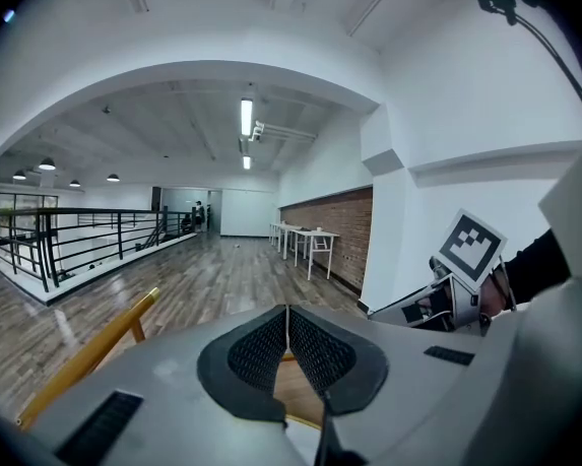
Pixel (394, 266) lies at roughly 47.8 inches from the camera.
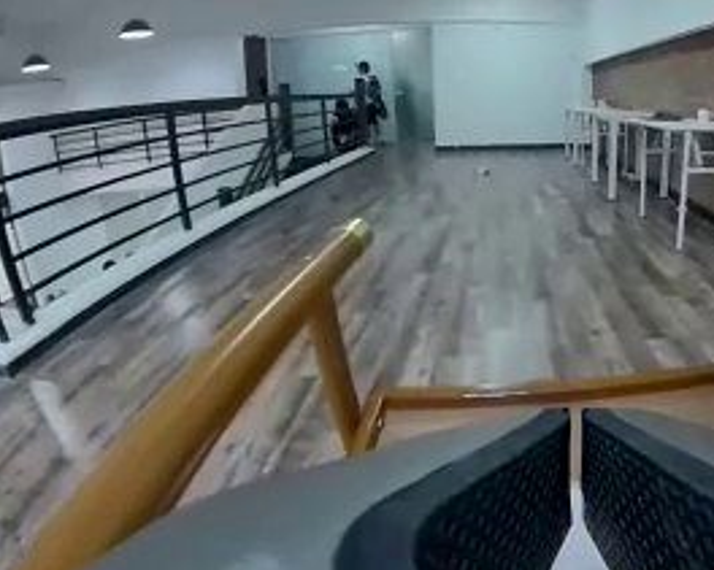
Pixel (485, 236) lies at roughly 99.6 inches from the camera.
